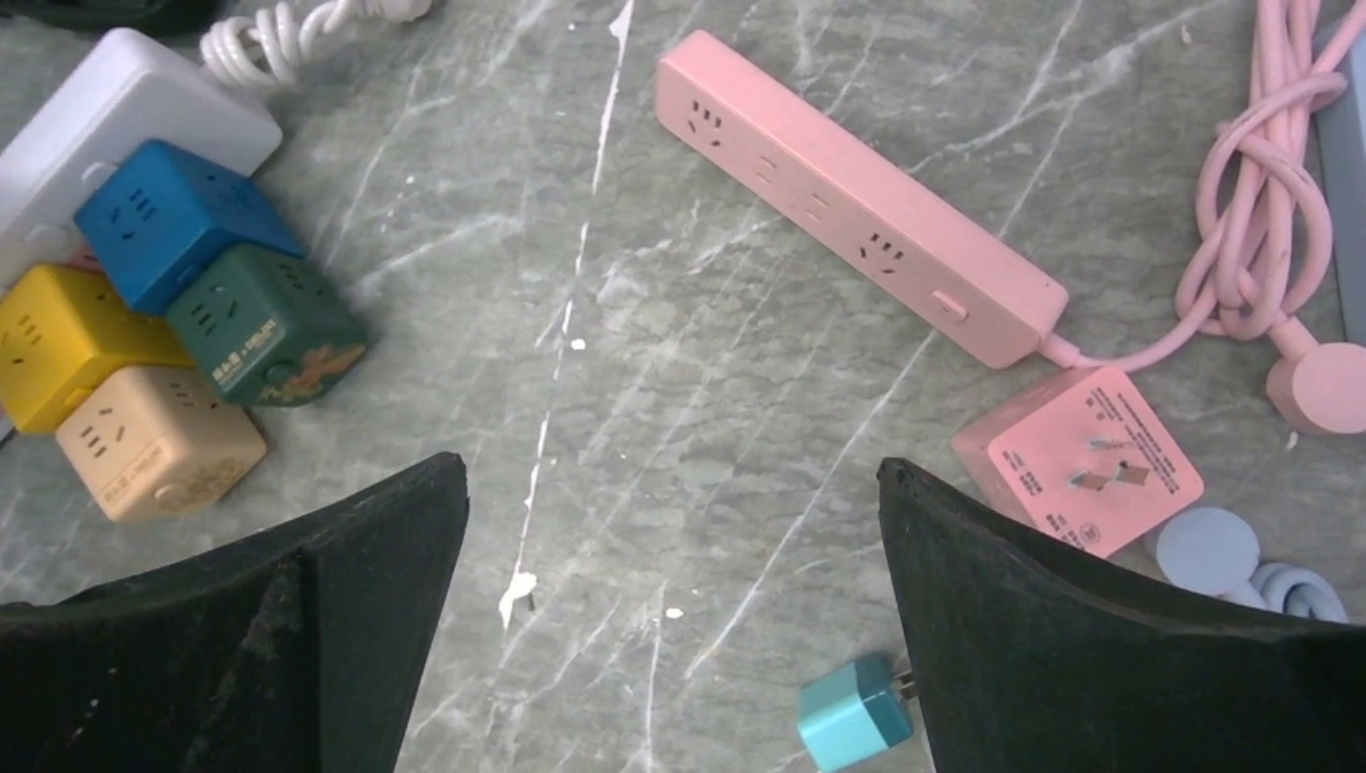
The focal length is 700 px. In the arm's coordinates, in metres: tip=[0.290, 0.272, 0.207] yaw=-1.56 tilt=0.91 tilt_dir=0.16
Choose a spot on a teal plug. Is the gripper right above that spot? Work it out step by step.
Teal plug: at (851, 709)
Where the gripper would land: (760, 430)
Offset right in the picture ~ 0.043 m
Offset up in the picture ~ -0.116 m
Picture right, in the arm's axes = (cos(yaw), sin(yaw)) = (cos(-1.56), sin(-1.56)) = (0.011, -1.000)
Picture up, in the arm's axes = (-sin(yaw), cos(yaw)) = (1.000, 0.011)
Move = offset right * picture right + offset up * picture up = 0.043 * (0.011, -1.000) + (-0.116) * (1.000, 0.011) = (-0.116, -0.044) m
Target = tip + move = (0.290, 0.272) + (-0.116, -0.044) = (0.174, 0.228) m
Length of the move = sqrt((-0.116)**2 + (-0.044)**2) = 0.124 m
Lined up (within 0.02 m)? 0.124 >= 0.02, so no
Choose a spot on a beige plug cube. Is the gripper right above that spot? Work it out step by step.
Beige plug cube: at (163, 446)
Where the gripper would land: (760, 430)
Offset right in the picture ~ -0.273 m
Offset up in the picture ~ -0.008 m
Picture right, in the arm's axes = (cos(yaw), sin(yaw)) = (cos(-1.56), sin(-1.56)) = (0.011, -1.000)
Picture up, in the arm's axes = (-sin(yaw), cos(yaw)) = (1.000, 0.011)
Move = offset right * picture right + offset up * picture up = -0.273 * (0.011, -1.000) + (-0.008) * (1.000, 0.011) = (-0.011, 0.273) m
Target = tip + move = (0.290, 0.272) + (-0.011, 0.273) = (0.279, 0.545) m
Length of the move = sqrt((-0.011)**2 + 0.273**2) = 0.273 m
Lined up (within 0.02 m)? 0.273 >= 0.02, so no
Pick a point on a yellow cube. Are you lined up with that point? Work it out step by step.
Yellow cube: at (73, 337)
Where the gripper would land: (760, 430)
Offset right in the picture ~ -0.314 m
Offset up in the picture ~ 0.043 m
Picture right, in the arm's axes = (cos(yaw), sin(yaw)) = (cos(-1.56), sin(-1.56)) = (0.011, -1.000)
Picture up, in the arm's axes = (-sin(yaw), cos(yaw)) = (1.000, 0.011)
Move = offset right * picture right + offset up * picture up = -0.314 * (0.011, -1.000) + 0.043 * (1.000, 0.011) = (0.040, 0.314) m
Target = tip + move = (0.290, 0.272) + (0.040, 0.314) = (0.330, 0.586) m
Length of the move = sqrt(0.040**2 + 0.314**2) = 0.317 m
Lined up (within 0.02 m)? 0.317 >= 0.02, so no
